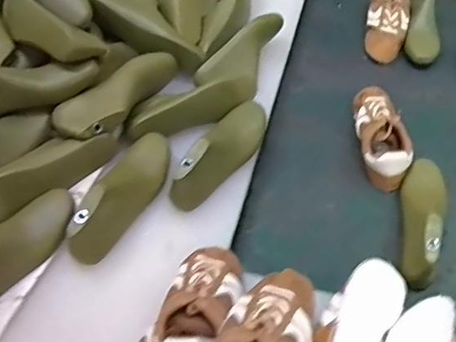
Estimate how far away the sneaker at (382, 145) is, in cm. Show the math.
Edge pixels: (368, 86), (396, 189)
Physical size parallel to the image plane: about 19.1 cm
Size in the image = sqrt((396 - 368)^2 + (189 - 86)^2) = 107 px
Focal length: about 490 px
Distance from the camera = focal length * physical size / size in the image = 490 * 19.1 / 107 = 87.5 cm
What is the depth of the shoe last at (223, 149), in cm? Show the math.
Edge pixels: (169, 198), (264, 109)
Physical size parallel to the image plane: about 19.8 cm
Size in the image = sqrt((264 - 169)^2 + (198 - 109)^2) = 130 px
Distance from the camera = focal length * physical size / size in the image = 490 * 19.8 / 130 = 74.6 cm
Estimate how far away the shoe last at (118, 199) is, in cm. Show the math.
Edge pixels: (167, 139), (71, 254)
Physical size parallel to the image plane: about 21.1 cm
Size in the image = sqrt((167 - 71)^2 + (254 - 139)^2) = 150 px
Distance from the camera = focal length * physical size / size in the image = 490 * 21.1 / 150 = 68.9 cm
